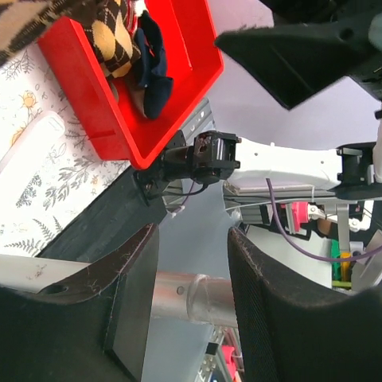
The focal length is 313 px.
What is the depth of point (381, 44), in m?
0.18
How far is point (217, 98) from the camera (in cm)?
81.2
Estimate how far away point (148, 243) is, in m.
0.12
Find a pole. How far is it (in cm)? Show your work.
Position in the image: (185, 298)
Opposite edges: (193, 322), (200, 274)
Span in the image = √((200 - 193)² + (322 - 274)²) = 49 px
Actual span ≈ 2.2 cm
Depth = focal length × actual span / span in the image = 313 × 2.2 / 49 = 14.1 cm
